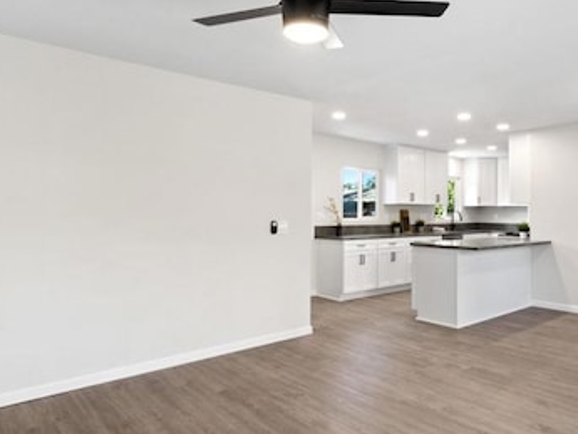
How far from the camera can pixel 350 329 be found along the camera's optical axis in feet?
16.1

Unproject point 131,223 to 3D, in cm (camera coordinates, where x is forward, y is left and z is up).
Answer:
(376, 121, -5)

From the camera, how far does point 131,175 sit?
147 inches

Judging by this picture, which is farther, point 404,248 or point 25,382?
point 404,248

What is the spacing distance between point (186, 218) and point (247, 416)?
176cm

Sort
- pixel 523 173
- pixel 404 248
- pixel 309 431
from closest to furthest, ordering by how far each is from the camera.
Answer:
1. pixel 309 431
2. pixel 523 173
3. pixel 404 248

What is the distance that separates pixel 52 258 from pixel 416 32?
2.98 meters

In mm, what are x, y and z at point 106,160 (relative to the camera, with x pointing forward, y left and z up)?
(3637, 1362, 444)

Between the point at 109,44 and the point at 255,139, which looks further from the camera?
the point at 255,139

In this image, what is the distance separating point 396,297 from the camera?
6584 mm

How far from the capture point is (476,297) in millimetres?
4986

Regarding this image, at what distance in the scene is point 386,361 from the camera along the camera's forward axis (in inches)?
150

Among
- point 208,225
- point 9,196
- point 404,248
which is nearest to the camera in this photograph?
point 9,196

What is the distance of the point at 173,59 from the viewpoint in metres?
3.60

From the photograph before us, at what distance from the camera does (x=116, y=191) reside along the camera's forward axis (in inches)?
145

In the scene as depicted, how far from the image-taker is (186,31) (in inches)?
119

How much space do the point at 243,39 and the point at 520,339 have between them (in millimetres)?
3824

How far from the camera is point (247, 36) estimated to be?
303cm

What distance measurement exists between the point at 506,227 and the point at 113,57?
7.70 metres

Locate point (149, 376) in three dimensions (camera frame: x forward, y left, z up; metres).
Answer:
(3.73, 1.05, -1.25)

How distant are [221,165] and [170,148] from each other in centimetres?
48

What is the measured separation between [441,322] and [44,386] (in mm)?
3767

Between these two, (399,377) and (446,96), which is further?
(446,96)
